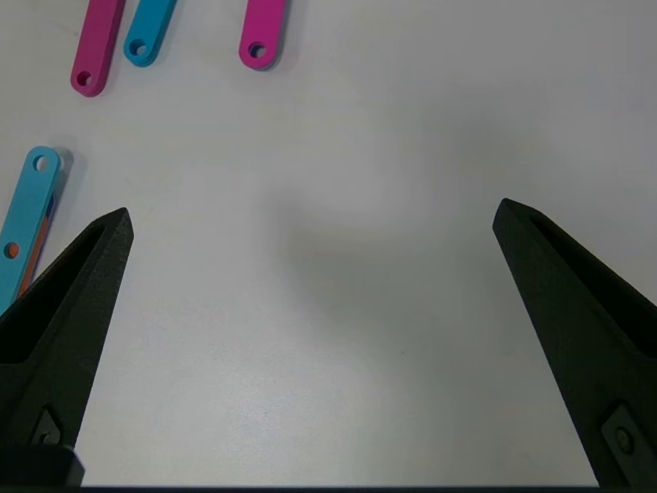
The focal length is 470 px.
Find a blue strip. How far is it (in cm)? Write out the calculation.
Pixel: (149, 22)
Edges: (136, 9), (169, 21)
Apparent size = √((169 - 136)² + (21 - 9)²) = 35 px
Physical size ≈ 2.0 cm
Depth = focal length · physical size / apparent size = 470 · 2.0 / 35 = 26.9 cm
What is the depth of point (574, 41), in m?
0.24
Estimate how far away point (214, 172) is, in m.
0.26
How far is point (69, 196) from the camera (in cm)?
26.6
